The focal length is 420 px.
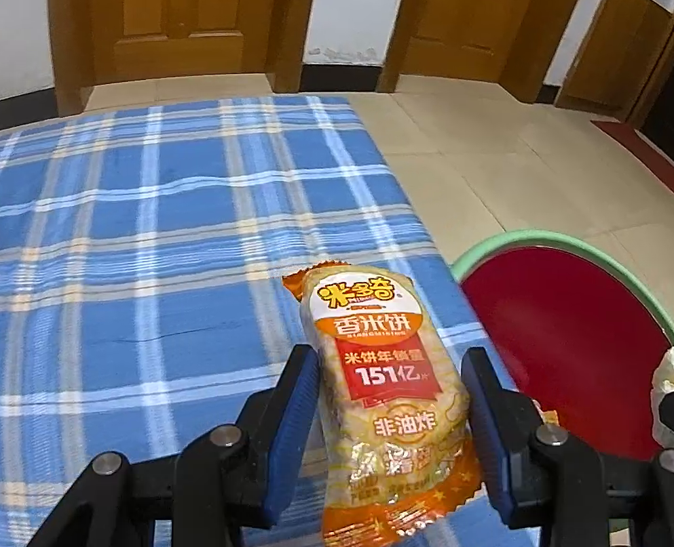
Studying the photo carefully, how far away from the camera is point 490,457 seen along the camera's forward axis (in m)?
0.078

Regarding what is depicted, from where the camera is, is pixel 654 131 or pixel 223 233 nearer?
pixel 223 233

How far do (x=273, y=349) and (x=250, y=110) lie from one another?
0.782ft

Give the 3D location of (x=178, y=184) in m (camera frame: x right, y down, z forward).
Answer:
(-0.114, -0.062, 0.278)

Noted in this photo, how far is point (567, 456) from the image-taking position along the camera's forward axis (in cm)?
6.5

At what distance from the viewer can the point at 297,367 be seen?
105 mm

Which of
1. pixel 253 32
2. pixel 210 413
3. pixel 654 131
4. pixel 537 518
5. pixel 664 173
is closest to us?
pixel 537 518

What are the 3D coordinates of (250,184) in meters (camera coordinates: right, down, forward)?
(-0.063, -0.063, 0.290)

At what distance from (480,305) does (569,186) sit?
1413mm

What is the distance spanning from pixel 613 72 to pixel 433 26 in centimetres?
125.5

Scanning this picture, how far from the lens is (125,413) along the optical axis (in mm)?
174

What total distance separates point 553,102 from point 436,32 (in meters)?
0.856

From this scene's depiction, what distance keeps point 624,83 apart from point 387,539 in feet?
9.619

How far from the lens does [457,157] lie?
1434 mm

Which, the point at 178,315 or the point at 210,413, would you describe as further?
the point at 178,315

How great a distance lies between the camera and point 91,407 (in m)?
0.172

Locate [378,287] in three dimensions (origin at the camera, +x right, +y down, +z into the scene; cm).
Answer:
(1.3, 0.5, 13.3)

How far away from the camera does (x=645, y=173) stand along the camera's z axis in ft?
5.706

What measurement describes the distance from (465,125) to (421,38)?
52.6 cm

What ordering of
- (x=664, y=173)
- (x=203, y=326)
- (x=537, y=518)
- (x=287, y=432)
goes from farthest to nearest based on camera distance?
(x=664, y=173)
(x=203, y=326)
(x=287, y=432)
(x=537, y=518)

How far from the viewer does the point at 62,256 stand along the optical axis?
0.223 metres

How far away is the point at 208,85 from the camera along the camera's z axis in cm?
152.2

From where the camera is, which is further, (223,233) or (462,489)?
(223,233)
